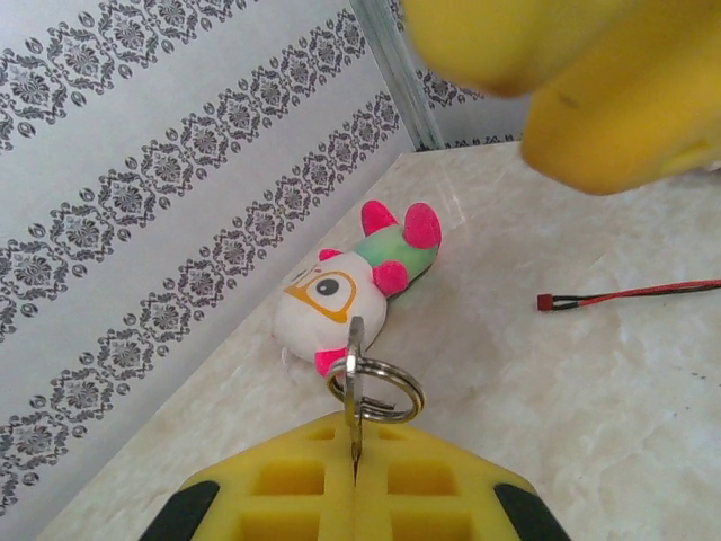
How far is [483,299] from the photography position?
1.344 feet

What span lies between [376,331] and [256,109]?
1.183 ft

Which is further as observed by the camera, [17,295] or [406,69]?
[406,69]

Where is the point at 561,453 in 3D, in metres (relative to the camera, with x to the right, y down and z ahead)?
(0.131, 0.112, 0.275)

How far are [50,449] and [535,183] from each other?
2.002 ft

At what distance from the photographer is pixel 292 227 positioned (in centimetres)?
64.4

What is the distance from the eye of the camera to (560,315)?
0.36m

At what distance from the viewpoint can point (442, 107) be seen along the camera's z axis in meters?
0.74

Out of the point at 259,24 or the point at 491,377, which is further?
the point at 259,24

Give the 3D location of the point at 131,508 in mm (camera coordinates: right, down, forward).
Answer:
(-211, 223, 417)

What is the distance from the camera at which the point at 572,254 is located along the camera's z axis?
0.40m

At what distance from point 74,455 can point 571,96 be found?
58.5cm

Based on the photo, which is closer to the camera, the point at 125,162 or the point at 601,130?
the point at 601,130

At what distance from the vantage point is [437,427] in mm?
331

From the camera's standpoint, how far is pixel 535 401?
1.015 ft

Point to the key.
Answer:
(357, 362)

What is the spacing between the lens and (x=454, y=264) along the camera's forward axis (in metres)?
0.47

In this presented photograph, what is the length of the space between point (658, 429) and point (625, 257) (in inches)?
6.21
